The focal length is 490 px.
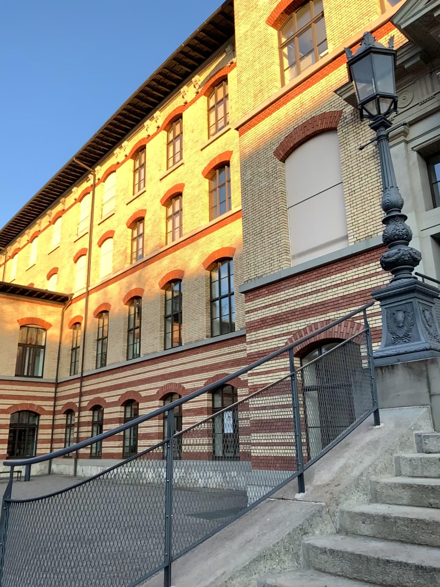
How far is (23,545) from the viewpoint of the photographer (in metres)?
2.68

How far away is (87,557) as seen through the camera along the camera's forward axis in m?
2.61

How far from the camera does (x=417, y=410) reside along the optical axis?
4.05 m

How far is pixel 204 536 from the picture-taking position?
116 inches

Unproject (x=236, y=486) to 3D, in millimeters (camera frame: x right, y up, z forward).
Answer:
(103, -1209, 2971)

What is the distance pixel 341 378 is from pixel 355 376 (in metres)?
0.23

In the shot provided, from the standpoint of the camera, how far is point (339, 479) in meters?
3.26

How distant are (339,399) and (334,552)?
4.03 ft

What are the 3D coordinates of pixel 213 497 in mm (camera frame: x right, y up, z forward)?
(-35, -1244, 2889)

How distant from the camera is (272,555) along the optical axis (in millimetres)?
2744

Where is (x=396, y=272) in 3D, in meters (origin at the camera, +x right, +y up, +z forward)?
(1.76, 0.14, 4.86)

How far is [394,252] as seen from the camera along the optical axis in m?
4.90

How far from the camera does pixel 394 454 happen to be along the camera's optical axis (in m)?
3.53

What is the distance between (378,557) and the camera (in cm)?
247
